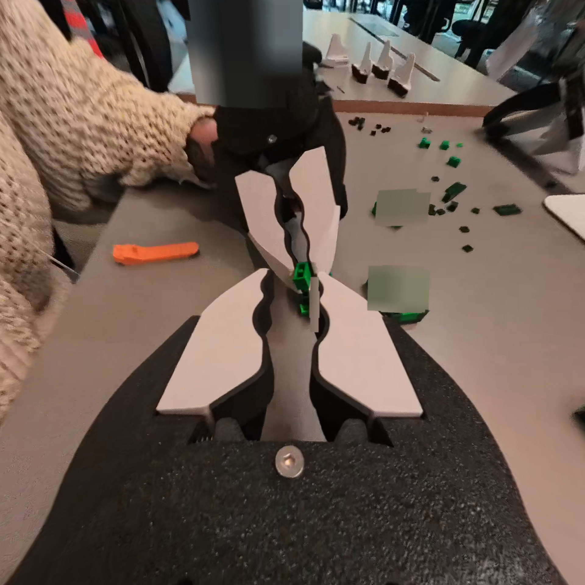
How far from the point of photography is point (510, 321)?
219 millimetres

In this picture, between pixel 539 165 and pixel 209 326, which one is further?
pixel 539 165

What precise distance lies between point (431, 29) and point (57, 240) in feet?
14.36

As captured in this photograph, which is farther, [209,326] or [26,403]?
[26,403]

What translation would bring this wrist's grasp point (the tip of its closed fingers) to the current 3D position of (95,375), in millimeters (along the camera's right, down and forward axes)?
(-136, 67, 26)

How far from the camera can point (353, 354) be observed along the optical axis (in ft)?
0.26

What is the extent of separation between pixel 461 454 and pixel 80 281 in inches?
10.90

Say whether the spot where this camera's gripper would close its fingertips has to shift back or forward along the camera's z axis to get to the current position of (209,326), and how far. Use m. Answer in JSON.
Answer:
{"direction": "back", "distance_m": 0.055}

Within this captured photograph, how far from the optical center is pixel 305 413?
0.542ft

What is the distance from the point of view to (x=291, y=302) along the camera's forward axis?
0.22 metres

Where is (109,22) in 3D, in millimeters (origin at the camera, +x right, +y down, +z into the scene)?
(-1826, -2698, 2449)

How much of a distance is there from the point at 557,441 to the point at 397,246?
0.19m

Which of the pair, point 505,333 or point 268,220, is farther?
point 505,333

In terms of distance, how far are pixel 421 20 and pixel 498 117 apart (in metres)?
4.30

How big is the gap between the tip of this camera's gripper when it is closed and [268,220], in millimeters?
48

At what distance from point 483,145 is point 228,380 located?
1.898 feet

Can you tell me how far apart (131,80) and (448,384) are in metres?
0.40

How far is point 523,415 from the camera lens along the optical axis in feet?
0.57

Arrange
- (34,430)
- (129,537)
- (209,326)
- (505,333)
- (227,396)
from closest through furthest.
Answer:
(129,537) → (227,396) → (209,326) → (34,430) → (505,333)

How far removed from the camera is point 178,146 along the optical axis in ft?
0.85

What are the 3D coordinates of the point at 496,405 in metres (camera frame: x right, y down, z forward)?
(0.146, 0.081, 0.176)

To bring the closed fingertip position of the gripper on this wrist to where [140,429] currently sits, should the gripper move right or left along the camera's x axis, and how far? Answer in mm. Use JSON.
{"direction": "left", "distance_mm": 36}

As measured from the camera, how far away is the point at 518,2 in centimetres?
217.1

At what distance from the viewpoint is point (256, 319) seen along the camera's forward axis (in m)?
0.09

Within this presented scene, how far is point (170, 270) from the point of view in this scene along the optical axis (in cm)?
22.8

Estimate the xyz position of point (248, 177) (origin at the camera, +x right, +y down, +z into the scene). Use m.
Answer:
(-0.030, -0.080, 0.170)

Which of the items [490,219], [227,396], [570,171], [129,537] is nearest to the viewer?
[129,537]
